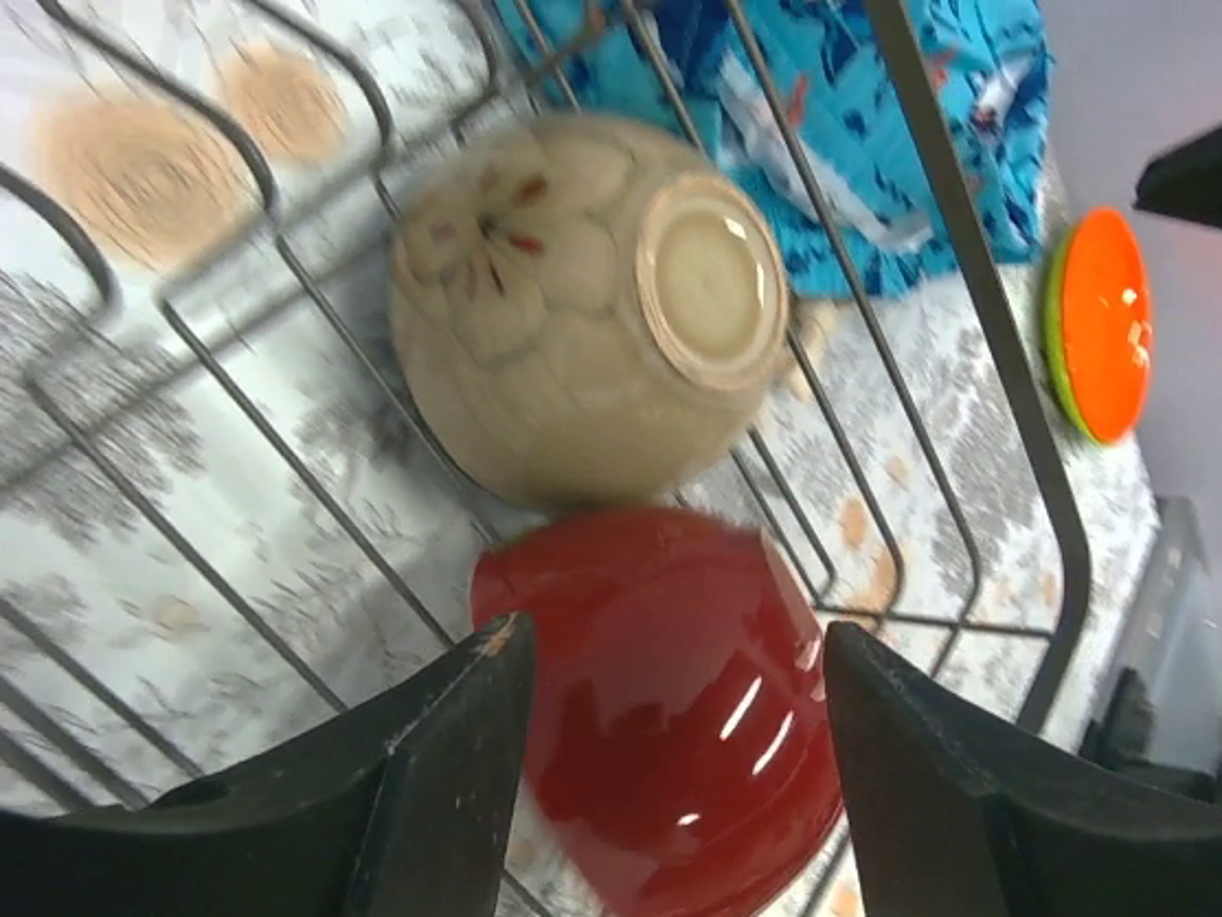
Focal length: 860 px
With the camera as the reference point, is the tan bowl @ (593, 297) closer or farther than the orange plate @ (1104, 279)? closer
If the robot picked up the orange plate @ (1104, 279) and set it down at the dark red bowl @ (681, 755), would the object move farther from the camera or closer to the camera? closer
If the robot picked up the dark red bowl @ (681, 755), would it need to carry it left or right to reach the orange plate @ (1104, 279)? right
